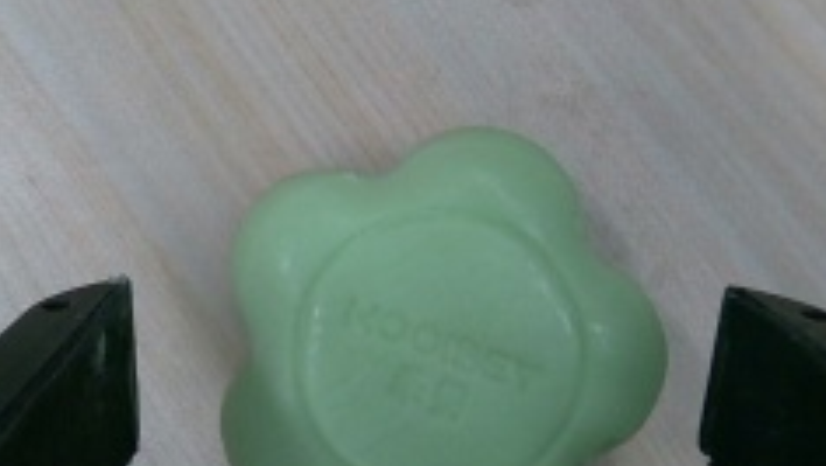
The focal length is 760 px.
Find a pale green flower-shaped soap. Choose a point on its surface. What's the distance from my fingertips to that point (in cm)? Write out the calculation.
Where the fingertips would meet: at (405, 310), depth ≈ 11.2 cm
Pale green flower-shaped soap: at (453, 373), depth ≈ 10.2 cm
Forward = object depth - fingertip depth = 10.2 - 11.2 = -1.0 cm
Right of the fingertips ≈ 0.6 cm
Down from the fingertips ≈ 0.8 cm
Total distance = √(forward² + right² + down²) = √((-1.0)² + 0.6² + 0.8²) = 1.4 cm
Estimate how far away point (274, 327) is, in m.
0.105
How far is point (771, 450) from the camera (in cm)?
8.3
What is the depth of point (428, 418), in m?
0.102
